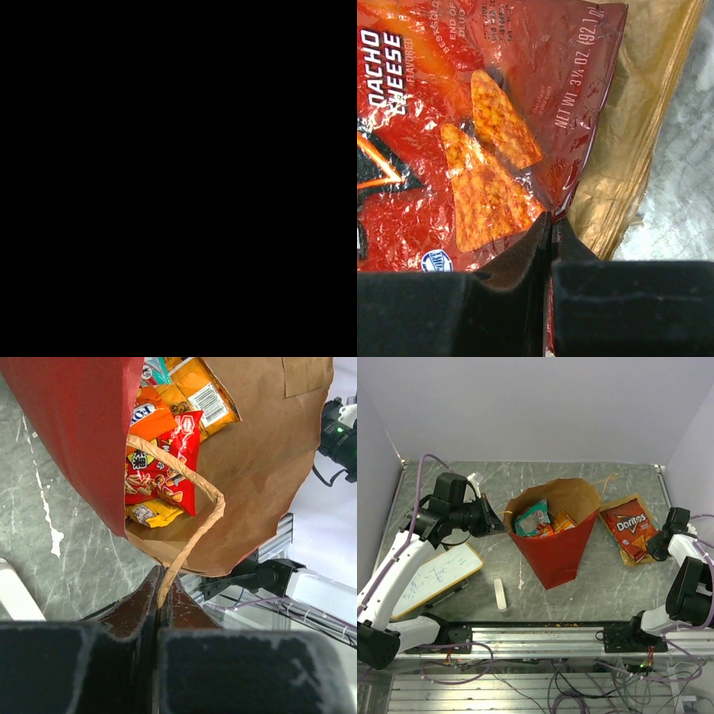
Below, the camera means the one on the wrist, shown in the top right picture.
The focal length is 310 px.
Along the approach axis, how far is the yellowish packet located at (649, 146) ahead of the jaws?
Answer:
0.026 metres from the fingertips.
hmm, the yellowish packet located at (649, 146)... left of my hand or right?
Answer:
The answer is right.
